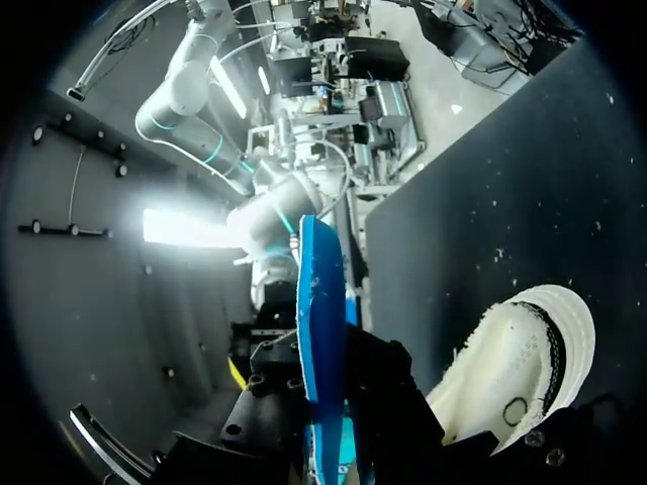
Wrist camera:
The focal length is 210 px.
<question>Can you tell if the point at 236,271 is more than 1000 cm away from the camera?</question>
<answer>no</answer>
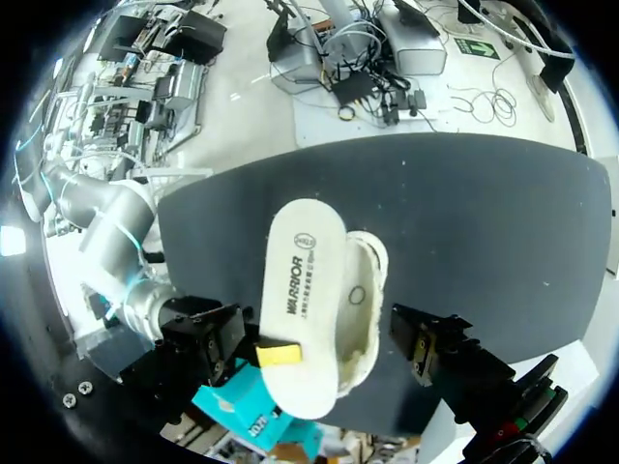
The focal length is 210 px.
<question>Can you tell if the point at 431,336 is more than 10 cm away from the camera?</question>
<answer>no</answer>
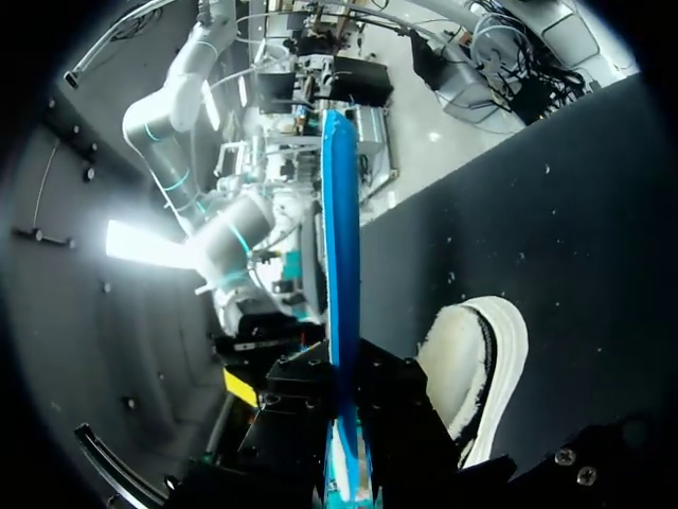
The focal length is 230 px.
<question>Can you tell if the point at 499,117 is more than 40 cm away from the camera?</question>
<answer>yes</answer>
